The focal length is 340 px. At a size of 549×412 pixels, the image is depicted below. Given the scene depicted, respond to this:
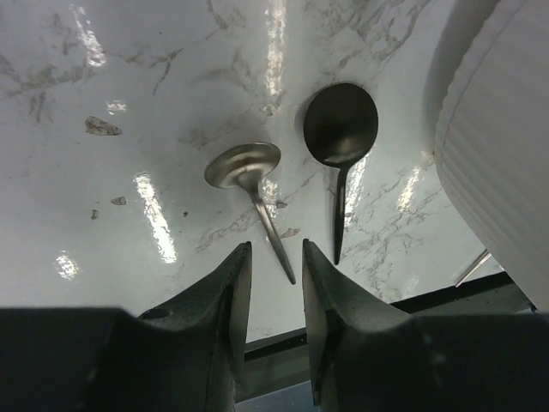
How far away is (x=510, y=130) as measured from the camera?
9.5 cm

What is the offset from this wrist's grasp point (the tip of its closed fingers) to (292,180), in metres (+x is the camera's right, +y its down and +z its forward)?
(0.007, -0.031, 0.003)

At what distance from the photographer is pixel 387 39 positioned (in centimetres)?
11.5

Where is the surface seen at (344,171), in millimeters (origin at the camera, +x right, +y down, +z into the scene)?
(28, -16, 146)

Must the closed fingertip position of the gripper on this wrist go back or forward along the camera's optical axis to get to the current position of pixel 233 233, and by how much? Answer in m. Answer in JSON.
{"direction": "forward", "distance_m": 0.018}

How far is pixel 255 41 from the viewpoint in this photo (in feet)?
0.34

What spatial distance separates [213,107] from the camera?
11.5cm

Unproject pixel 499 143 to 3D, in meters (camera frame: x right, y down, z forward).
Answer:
(0.066, -0.019, 0.099)

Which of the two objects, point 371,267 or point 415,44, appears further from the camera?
point 371,267

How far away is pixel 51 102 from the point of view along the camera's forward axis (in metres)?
0.10

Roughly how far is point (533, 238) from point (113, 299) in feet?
0.61

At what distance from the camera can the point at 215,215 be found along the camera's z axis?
15.4 centimetres

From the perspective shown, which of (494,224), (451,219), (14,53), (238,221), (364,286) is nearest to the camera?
(14,53)

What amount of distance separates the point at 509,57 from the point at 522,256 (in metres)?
0.06

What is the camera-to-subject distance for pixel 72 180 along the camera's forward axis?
0.390 ft

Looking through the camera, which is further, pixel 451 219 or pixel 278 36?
pixel 451 219

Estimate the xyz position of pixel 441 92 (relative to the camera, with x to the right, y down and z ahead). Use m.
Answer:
(0.068, -0.048, 0.140)

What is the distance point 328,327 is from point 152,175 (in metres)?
0.09

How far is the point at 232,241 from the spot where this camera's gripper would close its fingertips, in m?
0.03

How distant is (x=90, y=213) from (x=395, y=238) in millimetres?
175

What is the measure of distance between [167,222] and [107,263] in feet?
0.12

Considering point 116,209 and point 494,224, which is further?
point 116,209

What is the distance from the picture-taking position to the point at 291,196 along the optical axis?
15.9 cm

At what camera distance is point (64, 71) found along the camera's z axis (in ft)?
0.31

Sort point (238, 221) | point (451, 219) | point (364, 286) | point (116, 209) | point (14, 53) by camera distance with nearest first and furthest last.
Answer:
point (14, 53), point (116, 209), point (238, 221), point (451, 219), point (364, 286)

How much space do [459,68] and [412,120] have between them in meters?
0.04

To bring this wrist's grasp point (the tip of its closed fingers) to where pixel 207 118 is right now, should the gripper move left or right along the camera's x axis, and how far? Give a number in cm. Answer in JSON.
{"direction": "left", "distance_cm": 2.4}
